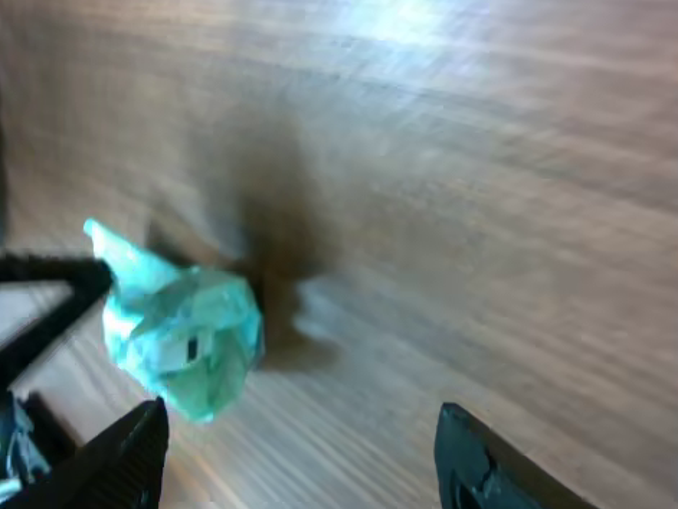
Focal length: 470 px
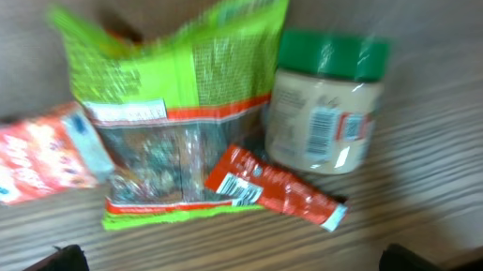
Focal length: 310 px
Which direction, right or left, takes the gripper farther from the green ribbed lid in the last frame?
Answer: Left
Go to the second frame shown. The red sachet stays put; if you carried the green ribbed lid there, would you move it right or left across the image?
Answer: Left
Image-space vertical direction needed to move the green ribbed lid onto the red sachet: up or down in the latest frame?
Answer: Down
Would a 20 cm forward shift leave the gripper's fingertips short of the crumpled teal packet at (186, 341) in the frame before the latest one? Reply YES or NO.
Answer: NO
